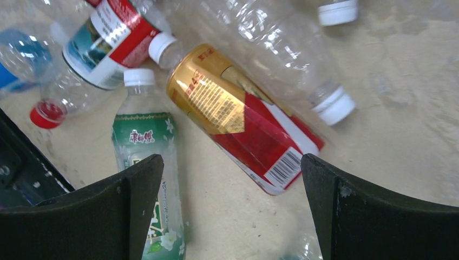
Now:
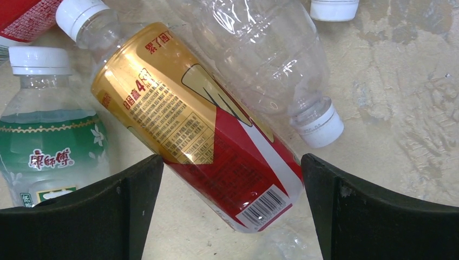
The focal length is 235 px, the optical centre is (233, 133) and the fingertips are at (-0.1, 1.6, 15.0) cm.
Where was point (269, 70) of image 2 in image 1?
[280, 62]
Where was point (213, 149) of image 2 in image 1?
[243, 121]
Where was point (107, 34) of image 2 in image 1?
[176, 57]
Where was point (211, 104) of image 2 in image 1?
[241, 90]
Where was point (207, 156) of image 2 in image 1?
[239, 126]
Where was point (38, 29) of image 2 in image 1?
[139, 59]
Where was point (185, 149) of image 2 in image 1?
[224, 122]
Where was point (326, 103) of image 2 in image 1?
[334, 86]
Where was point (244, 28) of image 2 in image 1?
[260, 35]
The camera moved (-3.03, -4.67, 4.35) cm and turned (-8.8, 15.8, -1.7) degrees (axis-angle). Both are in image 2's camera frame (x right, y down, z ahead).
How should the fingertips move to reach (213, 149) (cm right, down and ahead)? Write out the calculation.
In image 1: (243, 121)
Lens distortion: small
Corrected for the turn = (243, 121) rotated by (8.8, -15.8, 1.7) degrees = (178, 82)
Shift in y = 82 - 149 = -67 px
Pixels from centre = 82 - 133 = -51 px
Depth = (focal length * move down - pixels from centre * move ahead) / shift = (235 * (-4.67) - (-51) * 4.35) / (-67) = (-1097.45 - (-221.85)) / (-67) = -875.6 / (-67) = 13.1 cm
Right of the camera = (x - centre x) * depth / focal length = (213 - 233) * 13.1 / 235 = -1.1 cm
Down from the camera = (y - centre y) * depth / focal length = (149 - 133) * 13.1 / 235 = 0.9 cm
From the fingertips = (right, down, depth) - fingertips = (-1.1, 0.9, 13.1) - (-0.1, 1.6, 15.0) = (-1.0, -0.7, -1.9) cm
Would the fingertips close on that exact spot? no
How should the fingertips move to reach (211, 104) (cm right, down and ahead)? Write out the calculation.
In image 1: (241, 90)
Lens distortion: small
Corrected for the turn = (241, 90) rotated by (8.8, -15.8, 1.7) degrees = (176, 48)
Shift in y = 48 - 104 = -56 px
Pixels from centre = 48 - 133 = -85 px
Depth = (focal length * move down - pixels from centre * move ahead) / shift = (235 * (-4.67) - (-85) * 4.35) / (-56) = (-1097.45 - (-369.75)) / (-56) = -727.7 / (-56) = 13.0 cm
Right of the camera = (x - centre x) * depth / focal length = (211 - 233) * 13.0 / 235 = -1.2 cm
Down from the camera = (y - centre y) * depth / focal length = (104 - 133) * 13.0 / 235 = -1.6 cm
From the fingertips = (right, down, depth) - fingertips = (-1.2, -1.6, 13.0) - (-0.1, 1.6, 15.0) = (-1.1, -3.2, -2.0) cm
Would the fingertips close on that exact spot? no
